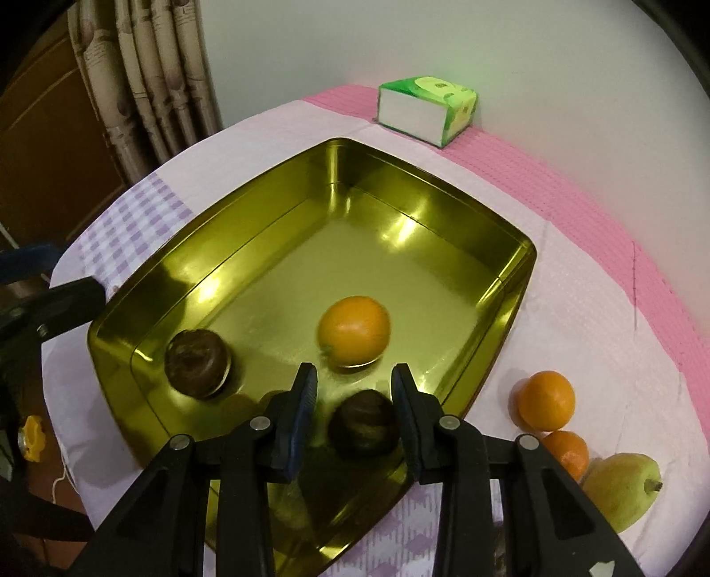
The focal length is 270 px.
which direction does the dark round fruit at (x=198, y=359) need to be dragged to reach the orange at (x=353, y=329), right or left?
right
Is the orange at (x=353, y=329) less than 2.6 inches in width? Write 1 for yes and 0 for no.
1
